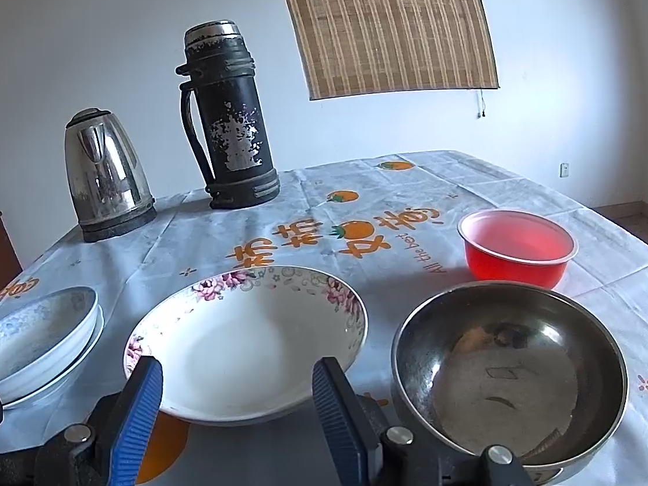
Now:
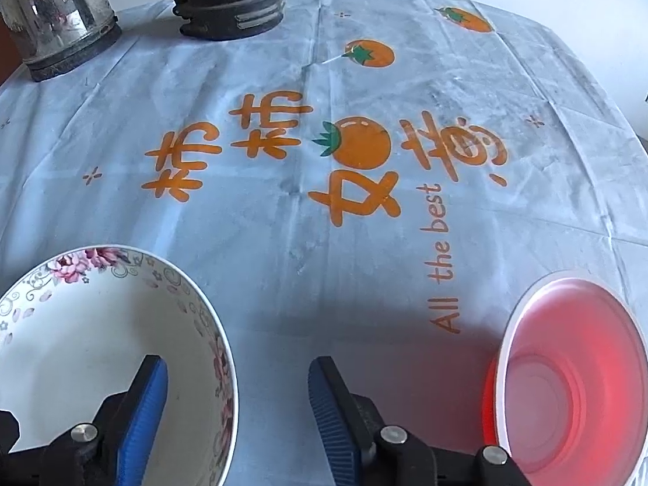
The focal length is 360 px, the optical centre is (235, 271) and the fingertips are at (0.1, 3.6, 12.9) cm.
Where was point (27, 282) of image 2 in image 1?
[177, 297]
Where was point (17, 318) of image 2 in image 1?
[166, 323]
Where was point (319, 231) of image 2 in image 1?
[352, 262]
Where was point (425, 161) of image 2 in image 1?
[394, 227]
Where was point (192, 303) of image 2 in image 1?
[305, 279]
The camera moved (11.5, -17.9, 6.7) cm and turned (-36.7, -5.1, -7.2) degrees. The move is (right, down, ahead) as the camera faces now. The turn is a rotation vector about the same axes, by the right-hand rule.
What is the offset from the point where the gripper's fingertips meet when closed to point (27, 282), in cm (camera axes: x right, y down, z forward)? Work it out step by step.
Match in image 1: (177, 297)
Lens distortion: noticeable, but triangulation still works here
Corrected for the turn = (177, 297) rotated by (36.7, 5.1, 7.2) degrees = (216, 35)
Disparity in y = 35 − 282 = -247 px
Pixels from centre = 35 − 271 = -236 px
Depth = (focal length × move down − pixels from centre × move ahead) / disparity = (360 × (-17.9) − (-236) × 6.7) / (-247) = (-6444 − (-1581.2)) / (-247) = -4862.8 / (-247) = 19.7 cm
Right of the camera ≈ -12.9 cm
Down from the camera ≈ 0.7 cm
Offset = (right, down, depth) − fingertips = (-12.9, 0.7, 19.7) − (0.1, 3.6, 12.9) = (-13.0, -2.9, 6.8) cm
Between the fingers? no
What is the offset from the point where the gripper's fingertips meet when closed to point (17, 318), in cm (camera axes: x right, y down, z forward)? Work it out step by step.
Match in image 1: (166, 323)
Lens distortion: noticeable, but triangulation still works here
Corrected for the turn = (166, 323) rotated by (36.7, 5.1, 7.2) degrees = (202, 68)
Disparity in y = 68 − 318 = -250 px
Pixels from centre = 68 − 271 = -203 px
Depth = (focal length × move down − pixels from centre × move ahead) / disparity = (360 × (-17.9) − (-203) × 6.7) / (-250) = (-6444 − (-1360.1)) / (-250) = -5083.9 / (-250) = 20.3 cm
Right of the camera ≈ -14.3 cm
Down from the camera ≈ 3.1 cm
Offset = (right, down, depth) − fingertips = (-14.3, 3.1, 20.3) − (0.1, 3.6, 12.9) = (-14.4, -0.5, 7.4) cm
Between the fingers? no
